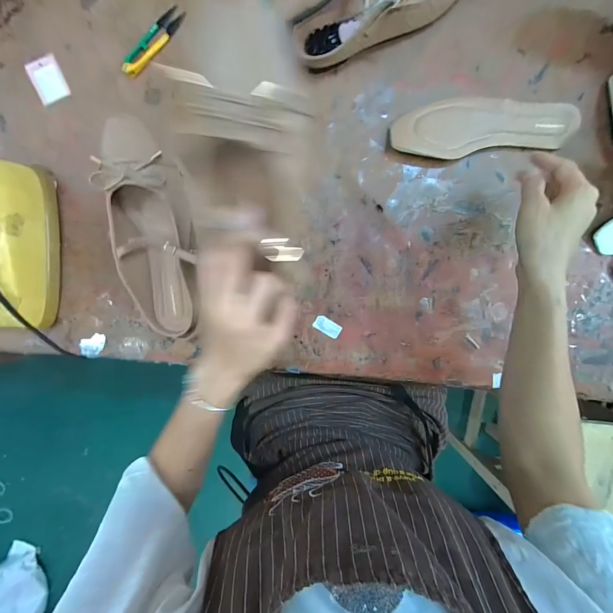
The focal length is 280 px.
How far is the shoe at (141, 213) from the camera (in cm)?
32.8
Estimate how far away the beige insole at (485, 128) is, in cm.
36.6
